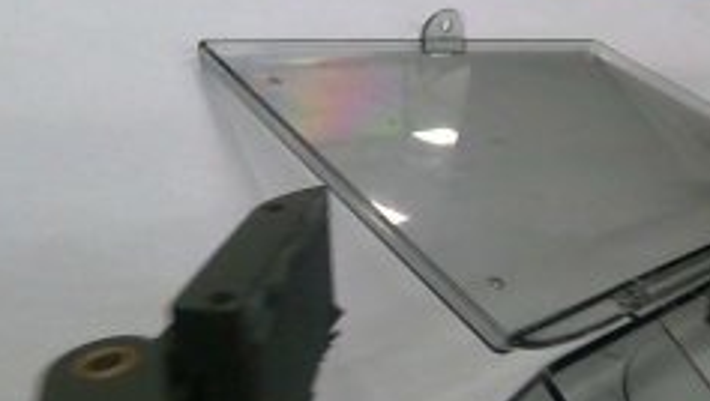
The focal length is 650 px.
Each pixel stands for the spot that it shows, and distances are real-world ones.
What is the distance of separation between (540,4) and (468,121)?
12.4cm

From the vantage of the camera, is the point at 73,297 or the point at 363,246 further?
the point at 363,246

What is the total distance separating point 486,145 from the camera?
0.203m

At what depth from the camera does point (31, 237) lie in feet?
0.454

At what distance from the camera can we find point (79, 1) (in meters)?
0.188

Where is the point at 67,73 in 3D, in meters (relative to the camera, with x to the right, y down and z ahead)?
(-0.068, -0.030, 0.170)

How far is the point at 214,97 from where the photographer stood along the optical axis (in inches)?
7.18

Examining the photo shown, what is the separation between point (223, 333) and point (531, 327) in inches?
2.32

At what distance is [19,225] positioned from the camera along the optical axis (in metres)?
0.139

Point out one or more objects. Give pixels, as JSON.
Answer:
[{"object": "lid", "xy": [498, 181]}]

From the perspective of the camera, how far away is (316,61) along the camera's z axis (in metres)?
0.209

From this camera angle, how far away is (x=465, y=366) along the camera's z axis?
0.498 feet

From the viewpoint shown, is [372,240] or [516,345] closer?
[516,345]

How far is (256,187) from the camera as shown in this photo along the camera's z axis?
6.56 inches

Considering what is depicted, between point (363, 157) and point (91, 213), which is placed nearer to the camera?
point (91, 213)

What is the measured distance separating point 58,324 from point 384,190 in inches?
3.12

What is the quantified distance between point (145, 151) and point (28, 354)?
56 millimetres

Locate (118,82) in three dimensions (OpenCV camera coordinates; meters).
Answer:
(-0.058, -0.029, 0.174)
